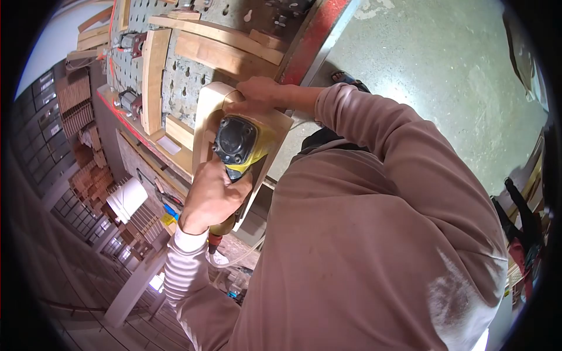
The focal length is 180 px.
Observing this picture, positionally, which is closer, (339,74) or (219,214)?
(219,214)

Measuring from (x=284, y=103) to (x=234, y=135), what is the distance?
132mm

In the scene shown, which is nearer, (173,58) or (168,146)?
(173,58)

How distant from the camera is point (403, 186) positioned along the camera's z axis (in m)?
0.171

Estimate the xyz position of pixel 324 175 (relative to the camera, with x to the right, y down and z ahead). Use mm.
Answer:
(72, 7, 290)

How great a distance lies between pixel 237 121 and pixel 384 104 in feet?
0.655

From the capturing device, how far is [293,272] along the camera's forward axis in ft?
0.626

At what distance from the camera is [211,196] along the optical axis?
0.219m

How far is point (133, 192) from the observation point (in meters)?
1.192

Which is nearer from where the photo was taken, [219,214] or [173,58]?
[219,214]

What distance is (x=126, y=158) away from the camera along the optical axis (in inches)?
43.93

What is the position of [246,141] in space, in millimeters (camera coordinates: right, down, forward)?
(-40, -36, 208)

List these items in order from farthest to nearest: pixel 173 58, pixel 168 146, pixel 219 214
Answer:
pixel 168 146 → pixel 173 58 → pixel 219 214

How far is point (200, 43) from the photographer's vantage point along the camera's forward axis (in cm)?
42.6

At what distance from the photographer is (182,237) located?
215 mm

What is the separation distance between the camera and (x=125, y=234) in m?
7.974

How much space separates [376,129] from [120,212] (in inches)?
68.46

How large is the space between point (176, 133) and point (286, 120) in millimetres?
613

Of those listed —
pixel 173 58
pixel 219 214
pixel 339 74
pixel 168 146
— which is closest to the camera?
pixel 219 214

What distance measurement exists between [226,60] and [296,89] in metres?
0.306

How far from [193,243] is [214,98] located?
305 mm

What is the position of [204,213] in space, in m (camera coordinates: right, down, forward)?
(-0.100, 0.056, 0.216)

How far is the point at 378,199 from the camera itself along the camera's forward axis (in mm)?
171
